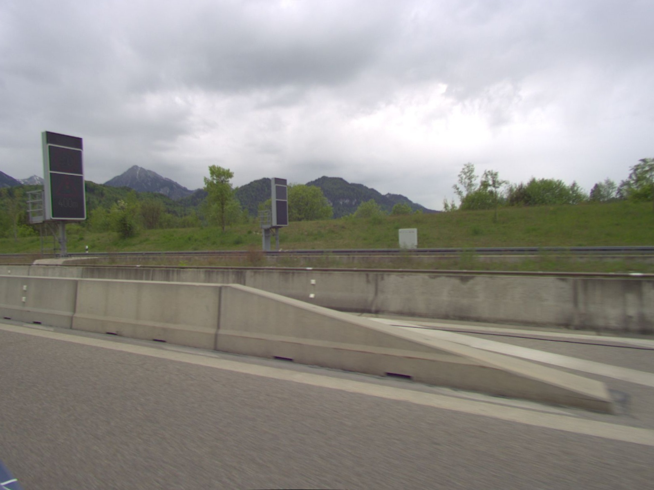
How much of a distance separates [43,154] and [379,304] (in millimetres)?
13831

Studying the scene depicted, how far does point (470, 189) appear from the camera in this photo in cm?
4703

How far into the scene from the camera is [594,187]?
83017mm

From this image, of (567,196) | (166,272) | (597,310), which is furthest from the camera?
(567,196)

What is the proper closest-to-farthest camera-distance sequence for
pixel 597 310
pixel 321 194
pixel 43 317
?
pixel 597 310, pixel 43 317, pixel 321 194

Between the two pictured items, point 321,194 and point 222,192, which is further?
point 321,194

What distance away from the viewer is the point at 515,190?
4411 centimetres

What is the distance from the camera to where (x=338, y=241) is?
3259 centimetres

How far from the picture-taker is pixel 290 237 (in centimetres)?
3589

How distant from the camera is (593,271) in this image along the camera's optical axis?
7.23m

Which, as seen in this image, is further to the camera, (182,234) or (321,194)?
(321,194)

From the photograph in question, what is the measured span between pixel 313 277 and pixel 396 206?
35.6 meters

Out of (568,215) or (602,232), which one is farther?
(568,215)

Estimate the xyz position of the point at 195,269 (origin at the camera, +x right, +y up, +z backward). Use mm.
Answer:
(-3769, -691, -11417)

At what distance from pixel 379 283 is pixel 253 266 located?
4.03m

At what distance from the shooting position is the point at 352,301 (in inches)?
345

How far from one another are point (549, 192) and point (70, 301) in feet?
143

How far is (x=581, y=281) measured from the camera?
7102 millimetres

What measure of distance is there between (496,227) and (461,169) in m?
17.2

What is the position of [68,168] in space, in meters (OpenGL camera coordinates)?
(-10.07, 2.93, -15.24)

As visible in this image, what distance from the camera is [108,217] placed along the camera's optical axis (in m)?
44.9

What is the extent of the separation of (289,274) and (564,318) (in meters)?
5.48

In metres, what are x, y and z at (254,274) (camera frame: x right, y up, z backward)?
(-1.80, -0.72, -10.05)
